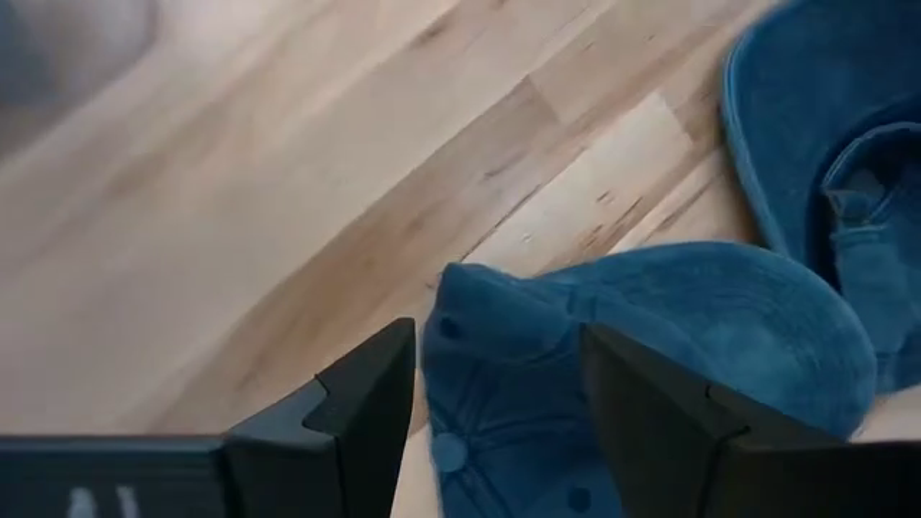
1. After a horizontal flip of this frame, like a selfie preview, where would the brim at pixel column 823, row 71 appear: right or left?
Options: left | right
left
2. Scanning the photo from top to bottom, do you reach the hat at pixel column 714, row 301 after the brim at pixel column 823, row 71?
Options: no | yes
yes
